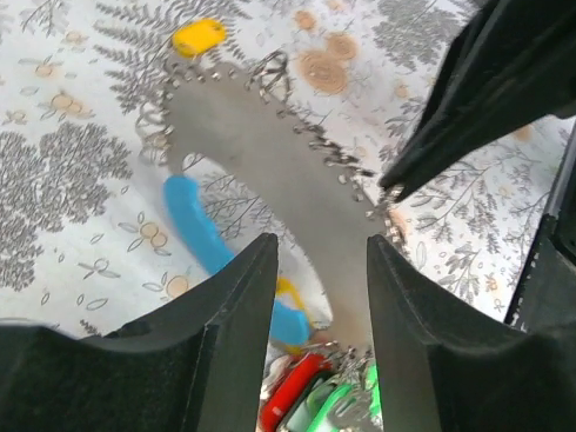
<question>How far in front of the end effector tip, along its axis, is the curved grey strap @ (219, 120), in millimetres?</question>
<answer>Approx. 69 mm.</answer>
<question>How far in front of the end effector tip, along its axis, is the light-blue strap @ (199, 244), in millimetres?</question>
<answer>Approx. 54 mm.</answer>
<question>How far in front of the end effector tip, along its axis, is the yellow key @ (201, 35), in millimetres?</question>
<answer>Approx. 216 mm.</answer>
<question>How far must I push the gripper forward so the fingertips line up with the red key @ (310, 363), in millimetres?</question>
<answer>5 mm.</answer>
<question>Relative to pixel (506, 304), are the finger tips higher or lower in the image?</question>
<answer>In the image, the finger tips appear higher than pixel (506, 304).</answer>
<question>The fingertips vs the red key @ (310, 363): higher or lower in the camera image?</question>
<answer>The fingertips are higher in the camera image.</answer>
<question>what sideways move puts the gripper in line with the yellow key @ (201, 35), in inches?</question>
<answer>3.5 in left, more or less.</answer>
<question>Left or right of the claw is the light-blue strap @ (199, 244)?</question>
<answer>Should be left.</answer>
